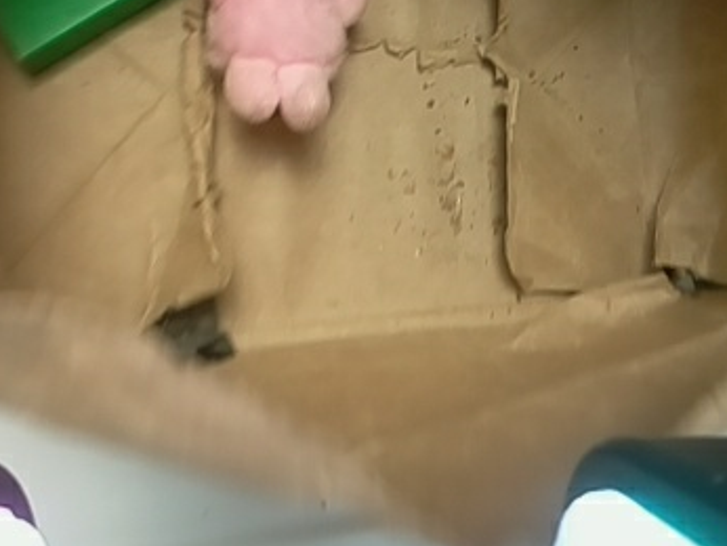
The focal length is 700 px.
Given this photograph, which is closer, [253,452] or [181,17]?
[253,452]

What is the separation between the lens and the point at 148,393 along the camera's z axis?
0.326 ft

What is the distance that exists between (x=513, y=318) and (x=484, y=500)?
0.431 feet

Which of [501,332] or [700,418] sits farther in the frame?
[501,332]

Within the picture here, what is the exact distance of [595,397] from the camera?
141mm

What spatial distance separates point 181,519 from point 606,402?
0.487ft

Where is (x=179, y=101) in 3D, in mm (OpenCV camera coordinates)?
(-60, -56, 222)

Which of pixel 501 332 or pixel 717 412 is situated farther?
pixel 501 332

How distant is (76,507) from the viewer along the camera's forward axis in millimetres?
216

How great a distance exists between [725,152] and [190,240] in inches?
6.96

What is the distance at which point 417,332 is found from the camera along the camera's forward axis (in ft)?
0.784

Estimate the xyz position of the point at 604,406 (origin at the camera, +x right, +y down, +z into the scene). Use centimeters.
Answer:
(4.7, 2.6, 13.9)

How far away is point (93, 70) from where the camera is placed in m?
0.216

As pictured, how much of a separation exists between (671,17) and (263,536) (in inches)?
8.74

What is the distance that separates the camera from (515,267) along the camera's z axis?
0.809 ft

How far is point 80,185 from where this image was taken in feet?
0.706

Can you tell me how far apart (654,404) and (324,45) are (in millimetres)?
133

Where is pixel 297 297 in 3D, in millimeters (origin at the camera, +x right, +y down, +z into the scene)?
(-22, 8, 232)

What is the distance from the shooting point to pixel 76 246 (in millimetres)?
215

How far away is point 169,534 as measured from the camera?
22.4 centimetres

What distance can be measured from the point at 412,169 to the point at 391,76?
32 mm
